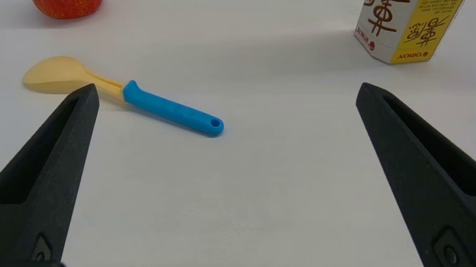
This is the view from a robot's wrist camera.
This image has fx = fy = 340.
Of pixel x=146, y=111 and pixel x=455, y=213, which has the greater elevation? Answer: pixel x=455, y=213
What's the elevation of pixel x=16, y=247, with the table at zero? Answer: 115 millimetres
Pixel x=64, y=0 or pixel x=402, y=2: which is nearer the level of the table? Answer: pixel x=64, y=0
